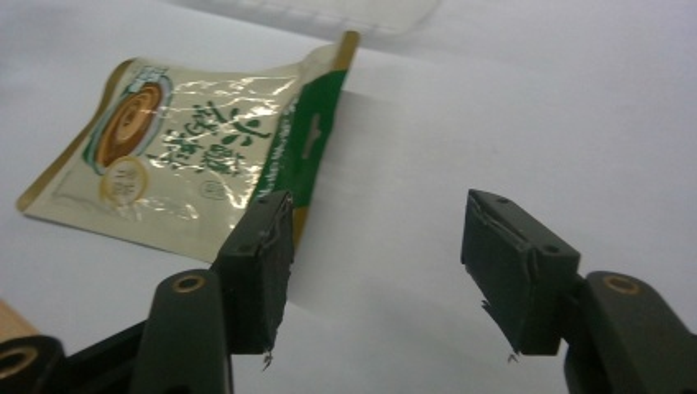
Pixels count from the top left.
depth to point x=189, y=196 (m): 0.184
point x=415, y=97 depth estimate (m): 0.206
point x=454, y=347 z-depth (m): 0.138
